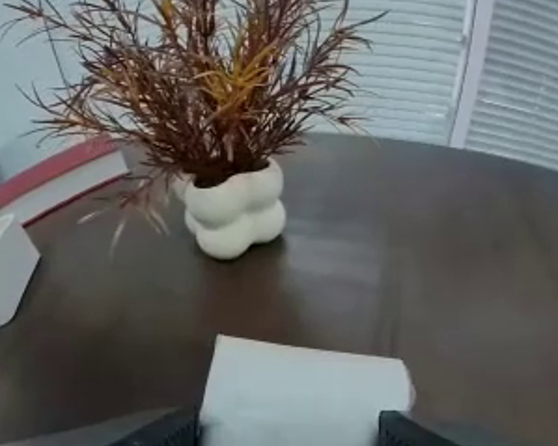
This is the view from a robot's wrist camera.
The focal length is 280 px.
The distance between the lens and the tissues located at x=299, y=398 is 87 millimeters.
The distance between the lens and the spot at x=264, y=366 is 94 millimeters.
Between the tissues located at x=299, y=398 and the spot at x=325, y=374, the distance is 13 millimeters.
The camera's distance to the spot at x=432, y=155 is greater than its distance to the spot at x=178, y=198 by 66 millimeters.
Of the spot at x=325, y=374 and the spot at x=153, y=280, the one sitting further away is the spot at x=153, y=280.
